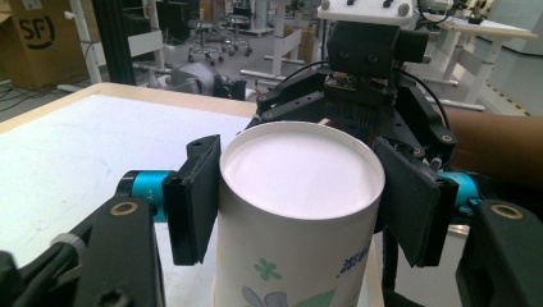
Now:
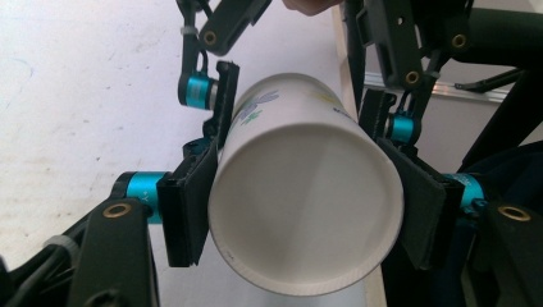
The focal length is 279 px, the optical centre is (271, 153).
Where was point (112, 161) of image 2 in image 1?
hidden
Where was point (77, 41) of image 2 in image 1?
[147, 153]
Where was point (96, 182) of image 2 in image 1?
hidden
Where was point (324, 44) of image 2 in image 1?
hidden
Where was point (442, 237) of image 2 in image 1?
on the gripper
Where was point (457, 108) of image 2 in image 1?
hidden
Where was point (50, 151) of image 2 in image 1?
hidden
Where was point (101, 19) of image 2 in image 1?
[169, 138]
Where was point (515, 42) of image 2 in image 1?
[515, 199]
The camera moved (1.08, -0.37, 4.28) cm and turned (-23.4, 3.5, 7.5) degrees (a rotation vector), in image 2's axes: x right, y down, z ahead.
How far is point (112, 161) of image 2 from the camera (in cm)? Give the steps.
Match in image 1: hidden, so can't triangulate
Depth by eye ≈ 21.6 cm
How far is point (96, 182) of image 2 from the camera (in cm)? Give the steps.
Match in image 1: hidden, so can't triangulate
Depth by eye ≈ 20.5 cm
